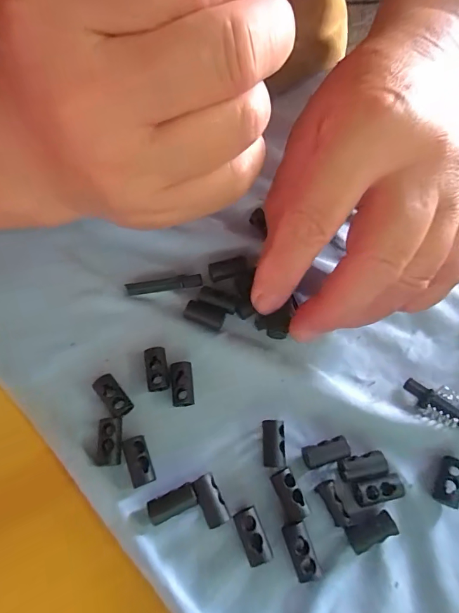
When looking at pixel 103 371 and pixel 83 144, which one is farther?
pixel 103 371

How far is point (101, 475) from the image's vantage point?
0.485 ft

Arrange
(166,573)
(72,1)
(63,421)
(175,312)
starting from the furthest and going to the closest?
(175,312) → (63,421) → (166,573) → (72,1)

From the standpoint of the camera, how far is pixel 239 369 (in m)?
0.167

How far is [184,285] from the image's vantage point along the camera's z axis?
181 mm

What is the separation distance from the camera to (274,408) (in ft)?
0.531

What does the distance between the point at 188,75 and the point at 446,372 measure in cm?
16.0

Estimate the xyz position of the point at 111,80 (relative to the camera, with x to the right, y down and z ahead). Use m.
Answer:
(-0.029, -0.056, 0.095)

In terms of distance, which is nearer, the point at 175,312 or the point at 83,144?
the point at 83,144

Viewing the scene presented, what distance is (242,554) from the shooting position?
14.1cm

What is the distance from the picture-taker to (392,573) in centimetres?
14.0

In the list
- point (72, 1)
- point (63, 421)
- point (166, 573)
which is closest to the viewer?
point (72, 1)

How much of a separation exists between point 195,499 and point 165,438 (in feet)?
0.089

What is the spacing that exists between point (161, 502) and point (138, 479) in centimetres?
1.2

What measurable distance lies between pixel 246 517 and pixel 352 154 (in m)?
0.135

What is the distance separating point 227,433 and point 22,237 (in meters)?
0.137

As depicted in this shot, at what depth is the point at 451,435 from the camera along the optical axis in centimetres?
15.7

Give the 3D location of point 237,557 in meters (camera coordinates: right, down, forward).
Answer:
(0.003, 0.093, 0.141)

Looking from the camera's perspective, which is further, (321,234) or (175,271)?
(175,271)

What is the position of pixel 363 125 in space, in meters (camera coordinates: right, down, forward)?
(0.045, -0.060, 0.127)

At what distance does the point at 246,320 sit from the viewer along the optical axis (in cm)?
17.8

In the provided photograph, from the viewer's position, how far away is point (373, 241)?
5.16 inches
